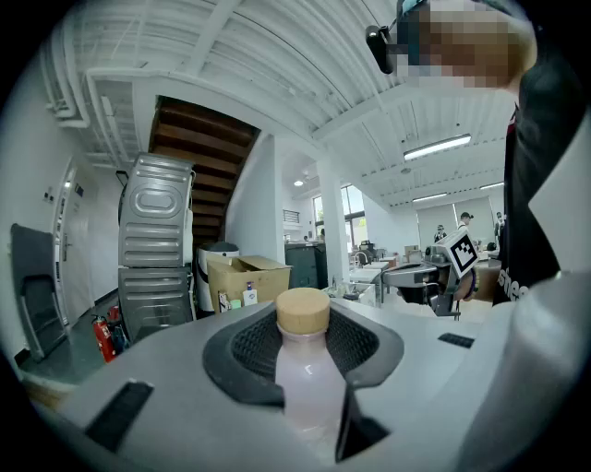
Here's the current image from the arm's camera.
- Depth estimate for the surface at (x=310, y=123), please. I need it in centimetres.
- 164.2 cm
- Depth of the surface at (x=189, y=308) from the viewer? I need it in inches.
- 31.8 in
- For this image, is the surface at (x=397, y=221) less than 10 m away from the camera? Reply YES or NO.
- YES
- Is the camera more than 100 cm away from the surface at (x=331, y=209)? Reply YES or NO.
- YES
